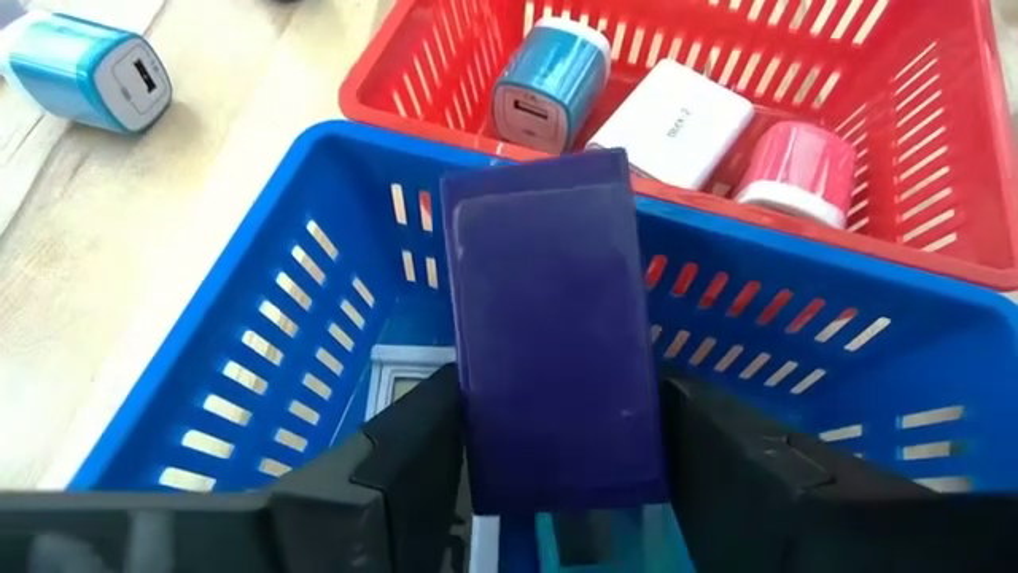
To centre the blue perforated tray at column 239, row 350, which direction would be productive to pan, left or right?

left

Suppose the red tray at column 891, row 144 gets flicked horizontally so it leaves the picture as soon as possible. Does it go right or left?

right

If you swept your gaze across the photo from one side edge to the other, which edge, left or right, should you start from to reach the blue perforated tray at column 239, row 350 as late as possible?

right

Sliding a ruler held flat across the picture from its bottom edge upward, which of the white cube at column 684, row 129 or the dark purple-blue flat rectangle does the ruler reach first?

the dark purple-blue flat rectangle

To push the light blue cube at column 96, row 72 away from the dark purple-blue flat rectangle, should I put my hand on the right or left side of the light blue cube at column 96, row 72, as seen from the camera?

right

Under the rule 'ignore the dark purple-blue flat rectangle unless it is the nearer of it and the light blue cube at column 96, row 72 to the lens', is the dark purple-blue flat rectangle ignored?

no

